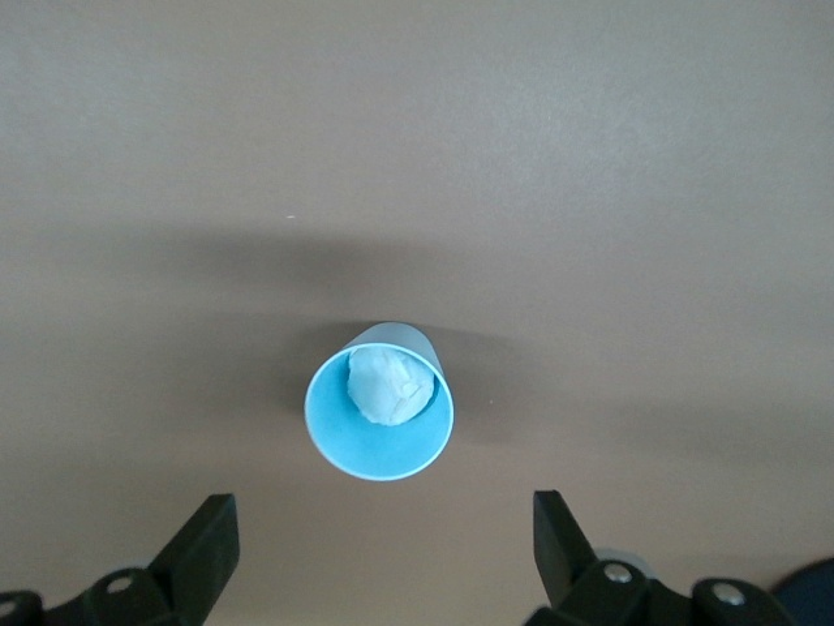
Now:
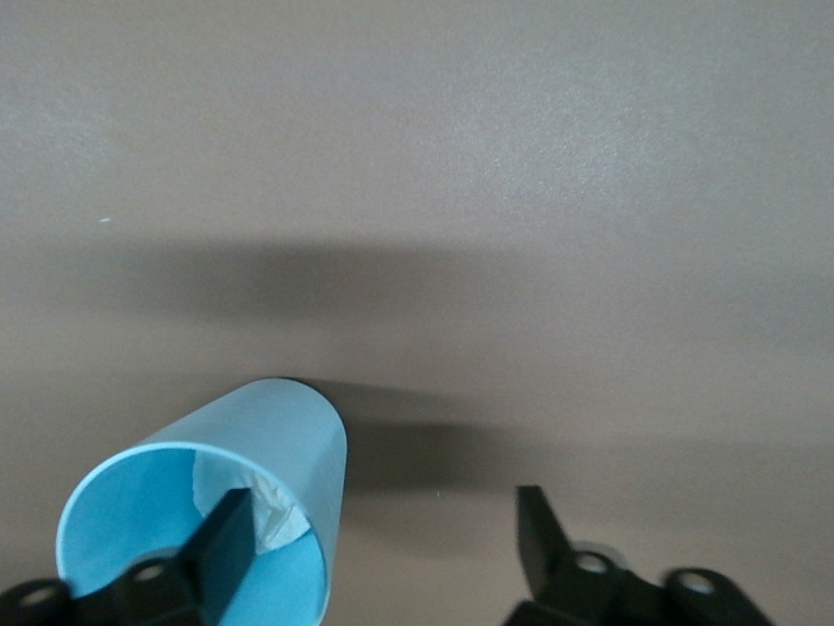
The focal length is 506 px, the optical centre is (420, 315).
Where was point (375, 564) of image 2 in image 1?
[446, 449]
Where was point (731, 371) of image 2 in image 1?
[685, 327]
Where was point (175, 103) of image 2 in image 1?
[341, 143]
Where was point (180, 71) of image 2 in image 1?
[346, 123]
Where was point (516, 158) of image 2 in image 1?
[555, 187]
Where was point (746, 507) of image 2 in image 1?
[691, 417]
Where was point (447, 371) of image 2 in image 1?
[503, 320]
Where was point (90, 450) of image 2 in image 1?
[261, 366]
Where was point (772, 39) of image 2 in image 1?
[716, 122]
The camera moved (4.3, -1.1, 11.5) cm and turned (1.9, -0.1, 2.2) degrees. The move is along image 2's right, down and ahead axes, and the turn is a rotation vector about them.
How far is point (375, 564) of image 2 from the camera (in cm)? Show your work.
In image 1: (446, 449)
Lens distortion: small
Without the rotation = (446, 449) rotated by (-1.9, 0.1, -2.2) degrees = (453, 466)
Disparity in y = 466 - 564 = -98 px
Pixels from centre = 466 - 315 = 151 px
Depth = (focal length * move down - pixels from centre * move ahead) / disparity = (506 * (-1.1) - 151 * 11.5) / (-98) = (-556.6 - 1736.5) / (-98) = -2293.1 / (-98) = 23.4 cm
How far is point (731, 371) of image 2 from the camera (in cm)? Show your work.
In image 1: (685, 327)
Lens distortion: small
Without the rotation = (685, 327) rotated by (-1.9, 0.1, -2.2) degrees = (687, 334)
Disparity in x = 687 - 731 = -44 px
Pixels from centre = 687 - 420 = 267 px
Depth = (focal length * move right - pixels from centre * move ahead) / disparity = (506 * 4.3 - 267 * 11.5) / (-44) = (2175.8 - 3070.5) / (-44) = -894.7 / (-44) = 20.3 cm
